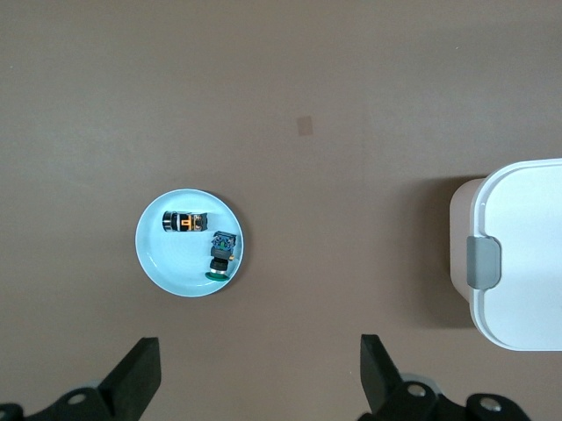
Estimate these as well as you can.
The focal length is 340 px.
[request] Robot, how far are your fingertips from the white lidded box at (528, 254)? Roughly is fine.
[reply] I estimate 39 cm.
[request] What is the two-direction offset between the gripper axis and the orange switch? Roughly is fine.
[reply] That's 15 cm to the left and 2 cm up.
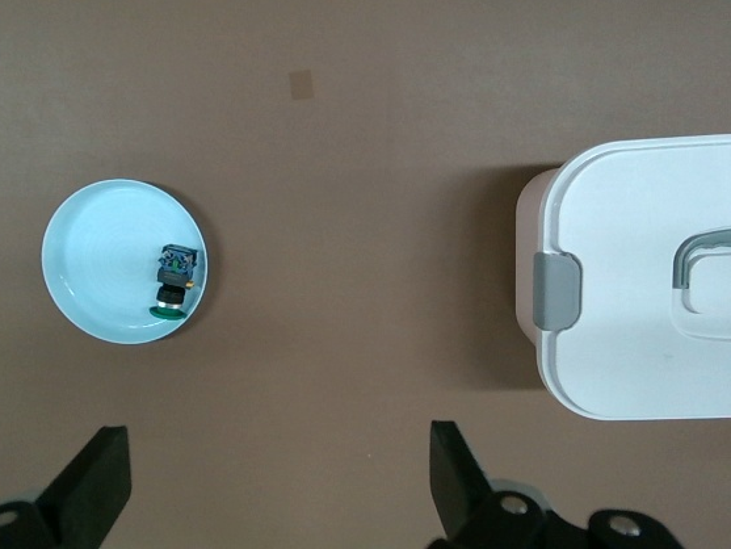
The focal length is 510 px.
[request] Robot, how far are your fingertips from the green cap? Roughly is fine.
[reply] I estimate 41 cm.
